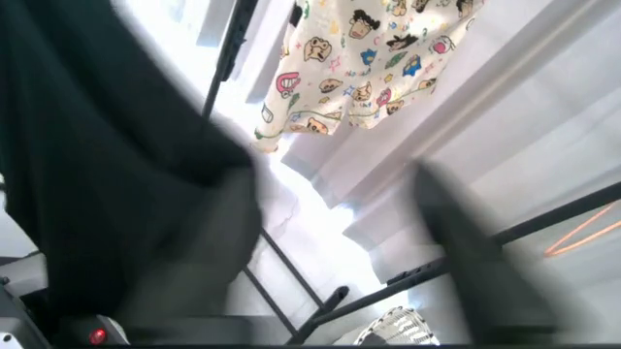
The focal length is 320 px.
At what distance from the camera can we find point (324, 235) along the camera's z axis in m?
1.260

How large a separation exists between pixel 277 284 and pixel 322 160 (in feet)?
1.918

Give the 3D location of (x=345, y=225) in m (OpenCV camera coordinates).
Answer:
(0.164, 0.217, 1.326)

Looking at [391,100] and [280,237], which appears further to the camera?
[280,237]

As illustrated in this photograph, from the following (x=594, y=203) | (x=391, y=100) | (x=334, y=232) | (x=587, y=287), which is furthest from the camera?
(x=334, y=232)

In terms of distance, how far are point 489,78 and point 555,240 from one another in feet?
1.715

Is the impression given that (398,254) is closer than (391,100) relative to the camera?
No

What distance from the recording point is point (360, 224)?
1.355 metres

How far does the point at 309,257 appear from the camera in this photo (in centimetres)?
118.4

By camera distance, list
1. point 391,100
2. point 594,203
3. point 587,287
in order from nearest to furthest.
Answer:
point 594,203
point 391,100
point 587,287

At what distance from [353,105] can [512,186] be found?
625 mm

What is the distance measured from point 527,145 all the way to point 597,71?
236 millimetres

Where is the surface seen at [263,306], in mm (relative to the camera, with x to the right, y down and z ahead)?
(-145, 437, 1022)

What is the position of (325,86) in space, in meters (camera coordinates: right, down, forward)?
(0.036, -0.173, 0.612)

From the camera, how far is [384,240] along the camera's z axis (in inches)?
52.98

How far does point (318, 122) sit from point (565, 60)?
64.3cm

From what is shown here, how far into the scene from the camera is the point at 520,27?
0.791m

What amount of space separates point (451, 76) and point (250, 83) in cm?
89.6

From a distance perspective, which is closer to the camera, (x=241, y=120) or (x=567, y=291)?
(x=567, y=291)

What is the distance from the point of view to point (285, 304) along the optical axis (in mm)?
1059

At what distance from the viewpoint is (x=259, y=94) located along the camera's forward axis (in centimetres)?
145.3

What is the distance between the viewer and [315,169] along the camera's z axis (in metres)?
1.401

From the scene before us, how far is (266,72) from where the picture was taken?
4.562 ft
